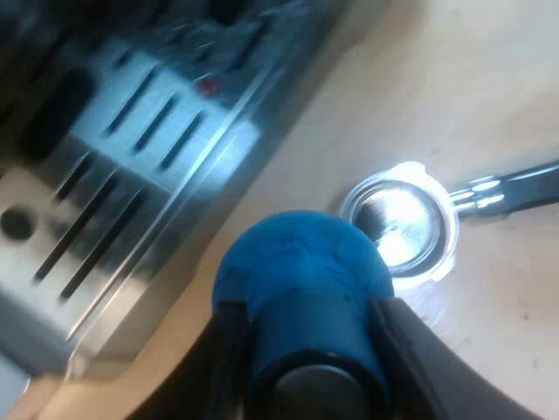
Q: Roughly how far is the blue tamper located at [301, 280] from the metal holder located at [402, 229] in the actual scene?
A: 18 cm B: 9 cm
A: A
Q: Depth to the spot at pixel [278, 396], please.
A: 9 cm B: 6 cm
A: A
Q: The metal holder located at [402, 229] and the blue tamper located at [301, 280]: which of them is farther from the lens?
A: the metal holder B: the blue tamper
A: A
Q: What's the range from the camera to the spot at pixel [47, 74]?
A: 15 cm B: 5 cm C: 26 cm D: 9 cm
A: C
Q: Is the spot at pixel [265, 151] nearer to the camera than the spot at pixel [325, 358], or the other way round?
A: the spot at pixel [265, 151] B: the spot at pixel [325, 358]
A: B
